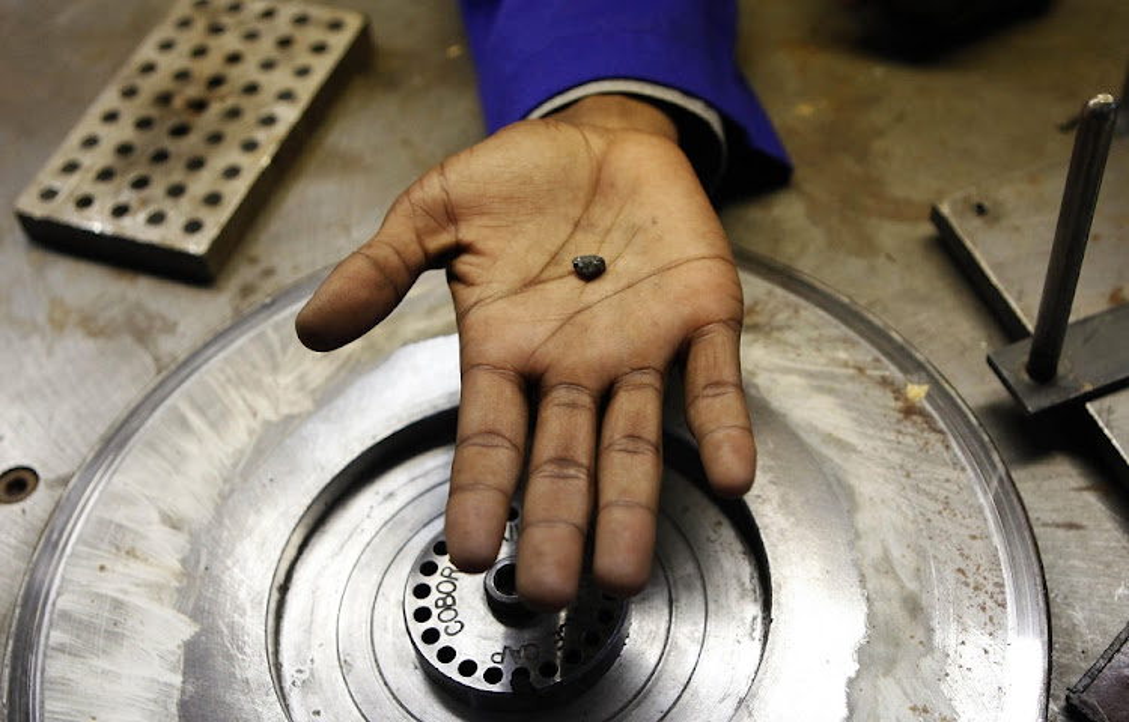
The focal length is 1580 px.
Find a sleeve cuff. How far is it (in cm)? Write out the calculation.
Pixel: (676, 107)
Opposite edges: (574, 86), (726, 146)
Apparent size = sqrt((726 - 574)^2 + (146 - 86)^2) = 163 px
Physical size: about 7.2 cm
Distance = focal length * physical size / apparent size = 1580 * 7.2 / 163 = 69.8 cm
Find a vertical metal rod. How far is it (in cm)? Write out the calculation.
Pixel: (1072, 235)
Opposite edges: (1039, 379), (1102, 94)
Apparent size = sqrt((1102 - 1039)^2 + (379 - 94)^2) = 292 px
Physical size: about 10.2 cm
Distance = focal length * physical size / apparent size = 1580 * 10.2 / 292 = 55.2 cm
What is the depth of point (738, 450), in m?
0.533
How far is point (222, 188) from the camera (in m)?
0.714
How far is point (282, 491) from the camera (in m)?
0.607
